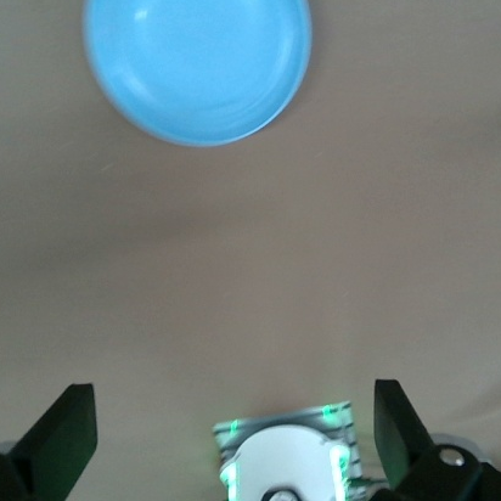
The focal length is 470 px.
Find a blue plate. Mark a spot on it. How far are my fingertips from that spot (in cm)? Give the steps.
Where the fingertips would meet: at (238, 392), depth ≈ 16.4 cm
Blue plate: at (197, 11), depth ≈ 42.6 cm
Ahead = object depth - fingertip depth = 42.6 - 16.4 = 26.2 cm
Right of the fingertips ≈ -5.3 cm
Down from the fingertips ≈ -24.6 cm
Distance = sqrt(ahead^2 + right^2 + down^2) = sqrt(26.2^2 + (-5.3)^2 + (-24.6)^2) = 36.3 cm
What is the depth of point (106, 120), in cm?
47.1
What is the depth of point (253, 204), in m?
0.516
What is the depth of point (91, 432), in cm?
14.6
